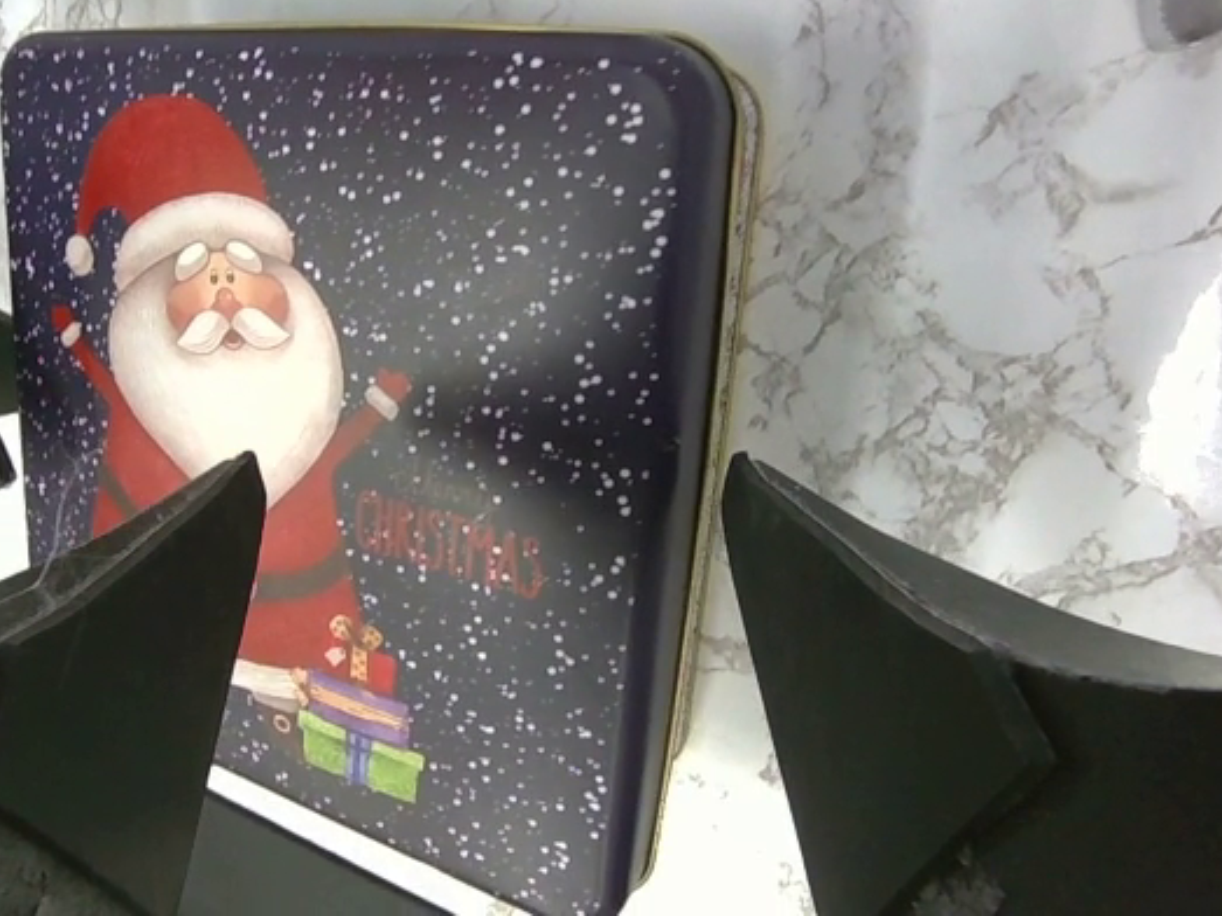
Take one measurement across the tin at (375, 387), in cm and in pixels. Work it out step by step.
Physical size ≈ 16.4 cm
Endpoints: (367, 832), (382, 28)
Size in the image = √((382 − 367)² + (832 − 28)²) = 804 px
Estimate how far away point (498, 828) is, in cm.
17.8
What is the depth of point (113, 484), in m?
0.214
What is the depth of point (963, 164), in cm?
17.1
